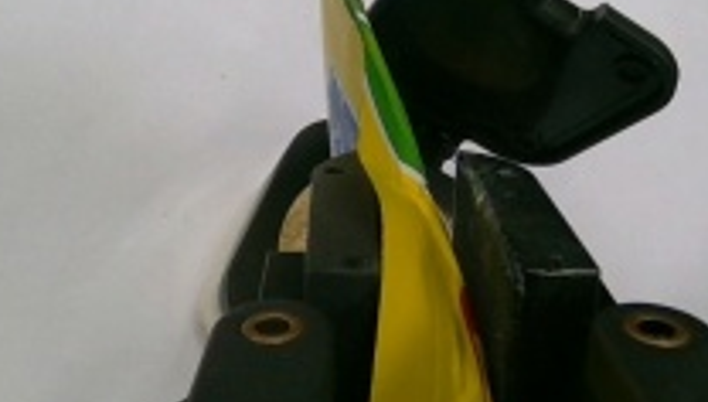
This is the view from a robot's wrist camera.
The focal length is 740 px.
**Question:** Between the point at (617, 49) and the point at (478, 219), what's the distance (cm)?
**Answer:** The actual distance between the point at (617, 49) and the point at (478, 219) is close to 9.7 centimeters.

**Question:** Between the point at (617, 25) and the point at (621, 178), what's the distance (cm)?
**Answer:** The actual distance between the point at (617, 25) and the point at (621, 178) is close to 20.9 centimeters.

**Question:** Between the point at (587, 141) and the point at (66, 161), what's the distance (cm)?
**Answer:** The actual distance between the point at (587, 141) and the point at (66, 161) is close to 18.8 centimeters.

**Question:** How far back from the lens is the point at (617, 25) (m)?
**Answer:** Seen from the camera, the point at (617, 25) lies at a depth of 0.166 meters.

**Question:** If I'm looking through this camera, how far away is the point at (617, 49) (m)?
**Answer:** The z-distance from the camera to the point at (617, 49) is 0.173 meters.

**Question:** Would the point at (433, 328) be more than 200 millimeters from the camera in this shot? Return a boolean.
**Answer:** false

